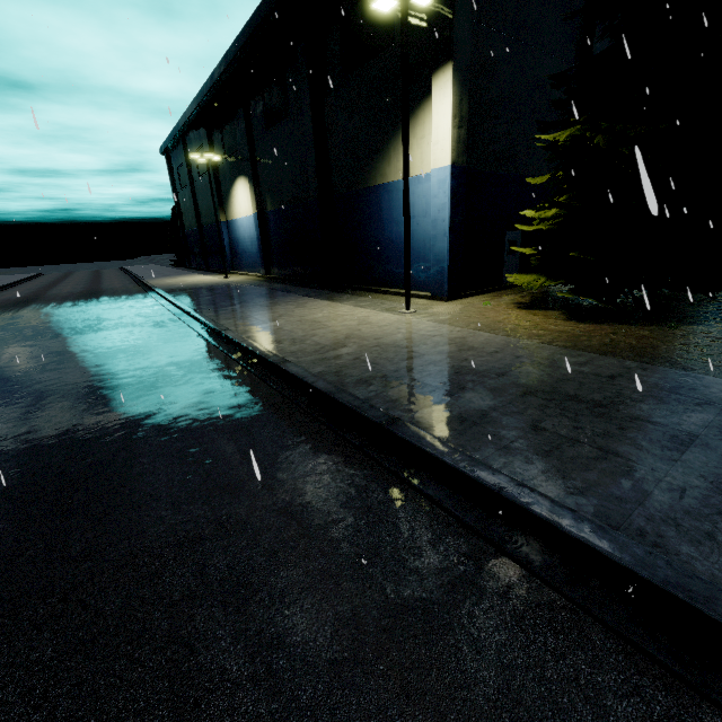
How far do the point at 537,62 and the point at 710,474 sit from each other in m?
19.4

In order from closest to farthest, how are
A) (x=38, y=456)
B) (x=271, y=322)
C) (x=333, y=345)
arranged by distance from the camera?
(x=38, y=456) → (x=333, y=345) → (x=271, y=322)

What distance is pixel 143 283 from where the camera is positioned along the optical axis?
31.6 m

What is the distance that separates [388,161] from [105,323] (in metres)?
14.6

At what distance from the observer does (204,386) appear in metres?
7.86

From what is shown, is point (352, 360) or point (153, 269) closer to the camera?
point (352, 360)

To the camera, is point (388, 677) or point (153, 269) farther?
point (153, 269)

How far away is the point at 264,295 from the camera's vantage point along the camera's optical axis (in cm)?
1936

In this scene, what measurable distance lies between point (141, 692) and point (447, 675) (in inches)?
82.5

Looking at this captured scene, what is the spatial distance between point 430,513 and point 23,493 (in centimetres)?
513

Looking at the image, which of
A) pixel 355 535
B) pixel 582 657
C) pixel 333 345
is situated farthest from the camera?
pixel 333 345

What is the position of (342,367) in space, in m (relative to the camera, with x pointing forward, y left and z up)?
(7.75, 0.40, -0.13)

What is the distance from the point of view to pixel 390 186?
56.4ft

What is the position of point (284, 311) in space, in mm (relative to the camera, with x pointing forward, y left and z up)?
(14312, 3019, 1946)

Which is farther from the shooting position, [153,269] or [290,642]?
[153,269]

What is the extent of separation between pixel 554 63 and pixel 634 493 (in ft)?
69.0

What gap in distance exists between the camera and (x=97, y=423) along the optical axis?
6422 millimetres

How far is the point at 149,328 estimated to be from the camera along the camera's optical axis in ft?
45.7

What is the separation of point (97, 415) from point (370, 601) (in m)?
6.31

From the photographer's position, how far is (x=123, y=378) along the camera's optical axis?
8633mm

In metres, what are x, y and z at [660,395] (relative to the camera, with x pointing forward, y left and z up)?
(5.68, -4.71, -0.54)

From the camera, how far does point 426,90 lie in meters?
14.4

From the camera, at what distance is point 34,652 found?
9.05ft
